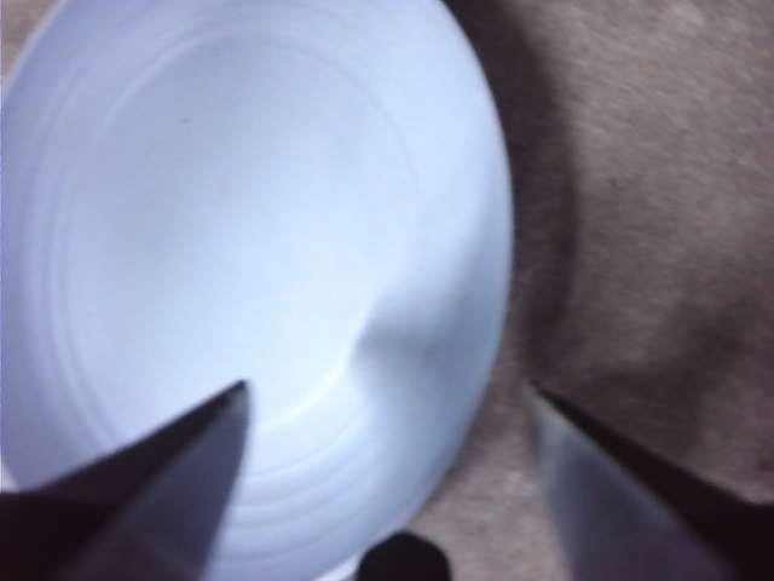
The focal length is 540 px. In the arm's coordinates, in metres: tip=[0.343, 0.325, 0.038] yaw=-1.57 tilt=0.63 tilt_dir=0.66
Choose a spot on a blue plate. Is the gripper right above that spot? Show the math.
Blue plate: pixel (243, 242)
Spot straight below the gripper: (414, 391)
Error right in the picture ≈ -0.058 m
Error up in the picture ≈ 0.043 m
Picture right, in the arm's axes = (cos(yaw), sin(yaw)) = (cos(-1.57), sin(-1.57)) = (0.001, -1.000)
Picture up, in the arm's axes = (-sin(yaw), cos(yaw)) = (1.000, 0.001)
Move = error right · picture right + error up · picture up = -0.058 · (0.001, -1.000) + 0.043 · (1.000, 0.001) = (0.043, 0.058) m
Target = tip + move = (0.343, 0.325) + (0.043, 0.058) = (0.386, 0.383) m
Distance to move = √(0.043² + 0.058²) = 0.072 m
Lined up (within 0.02 m)? 0.072 ≥ 0.02, so no
